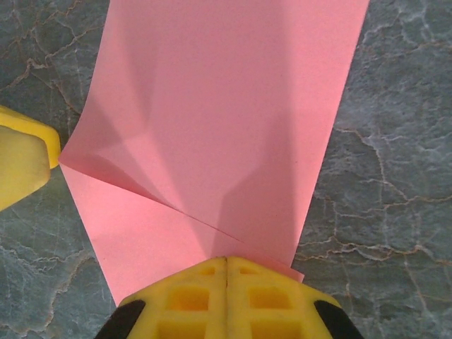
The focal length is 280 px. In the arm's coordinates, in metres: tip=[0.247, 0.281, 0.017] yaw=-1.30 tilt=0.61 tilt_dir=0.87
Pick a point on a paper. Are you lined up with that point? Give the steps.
Paper: pixel (192, 157)
Spot straight below the gripper: (231, 269)
Error right in the image ≈ -0.014 m
Error up in the image ≈ 0.039 m
Image right, in the arm's axes = (cos(yaw), sin(yaw)) = (cos(-1.30), sin(-1.30)) = (0.267, -0.964)
Image up, in the arm's axes = (-sin(yaw), cos(yaw)) = (0.964, 0.267)
Move = error right × image right + error up × image up = -0.014 × (0.267, -0.964) + 0.039 × (0.964, 0.267) = (0.034, 0.024) m
Target = tip + move = (0.247, 0.281) + (0.034, 0.024) = (0.281, 0.305) m
Length of the move = √(0.034² + 0.024²) = 0.042 m
Lined up (within 0.02 m)? 0.042 ≥ 0.02, so no
